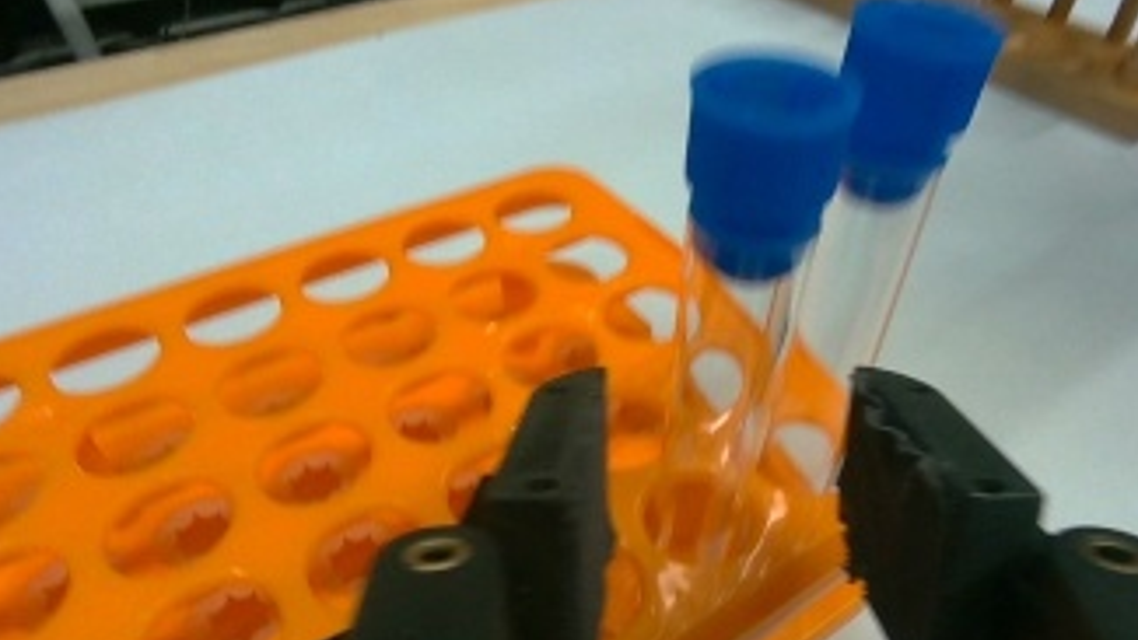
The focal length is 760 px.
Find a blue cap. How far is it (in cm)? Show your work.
Pixel: (775, 106)
Edge pixels: (763, 279), (776, 56)
Span in pixels = sqrt((776 - 763)**2 + (279 - 56)**2) = 223 px
True span ~ 2.2 cm
Distance from the camera = focal length * true span / span in pixels = 760 * 2.2 / 223 = 7.5 cm
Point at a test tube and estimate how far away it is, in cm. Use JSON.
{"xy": [922, 40], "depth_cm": 7.9}
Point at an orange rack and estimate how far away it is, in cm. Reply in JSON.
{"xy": [187, 449], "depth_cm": 12.5}
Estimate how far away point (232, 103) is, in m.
0.309
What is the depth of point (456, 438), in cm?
13.0
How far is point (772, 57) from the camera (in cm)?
7.6
